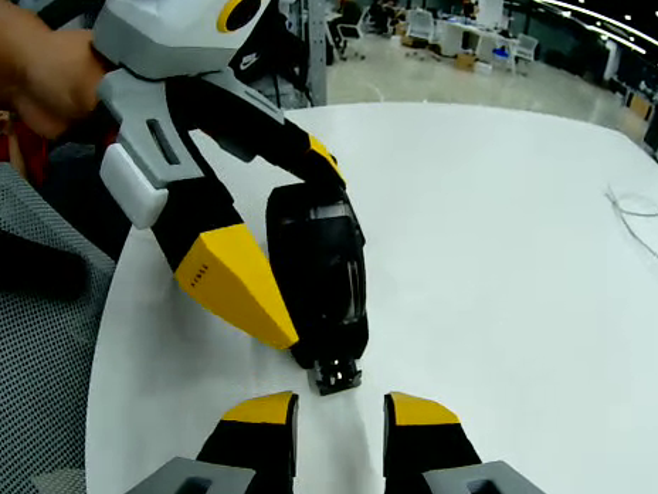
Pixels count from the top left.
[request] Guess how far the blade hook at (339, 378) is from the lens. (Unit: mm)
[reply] 151 mm.
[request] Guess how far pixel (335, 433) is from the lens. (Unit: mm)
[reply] 138 mm.
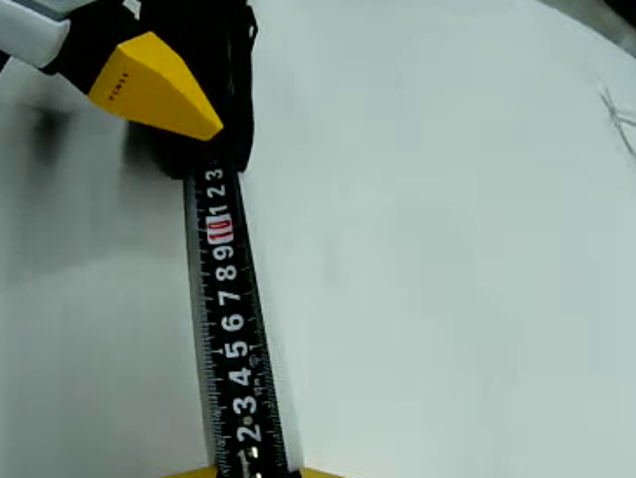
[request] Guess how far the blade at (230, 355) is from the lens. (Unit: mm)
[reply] 113 mm.
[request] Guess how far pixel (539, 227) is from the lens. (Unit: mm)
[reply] 176 mm.
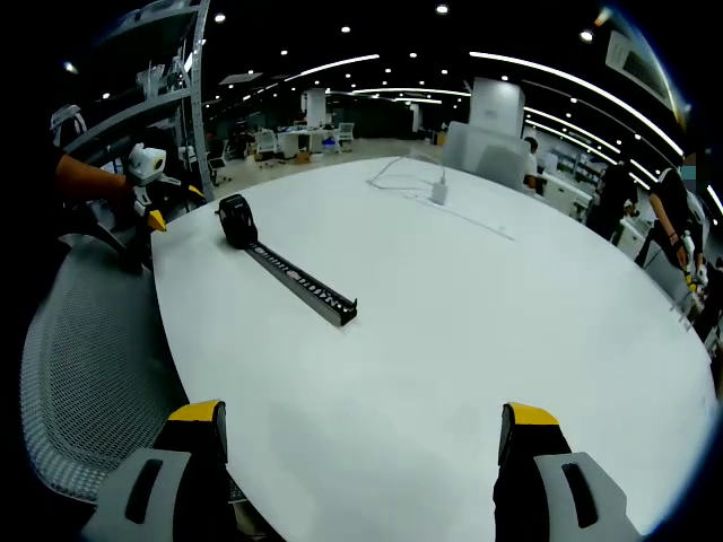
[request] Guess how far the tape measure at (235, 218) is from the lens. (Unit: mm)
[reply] 339 mm.
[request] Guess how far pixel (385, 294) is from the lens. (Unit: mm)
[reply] 271 mm.
